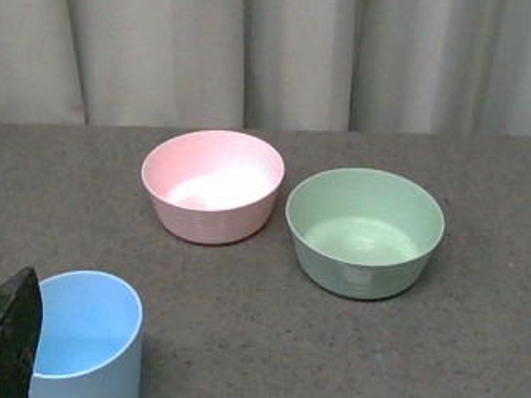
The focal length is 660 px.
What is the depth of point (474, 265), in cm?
52.0
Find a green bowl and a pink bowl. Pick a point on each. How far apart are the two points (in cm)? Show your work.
Green bowl: pixel (365, 225), depth ≈ 55.1 cm
Pink bowl: pixel (211, 180), depth ≈ 60.9 cm
Offset in the image plane ≈ 13.5 cm
Depth offset = 60.9 - 55.1 = 5.8 cm
Total distance = sqrt(offset in the image plane^2 + depth offset^2) = sqrt(13.5^2 + 5.8^2) = 14.7 cm
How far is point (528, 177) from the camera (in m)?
0.628
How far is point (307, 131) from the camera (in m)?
0.701
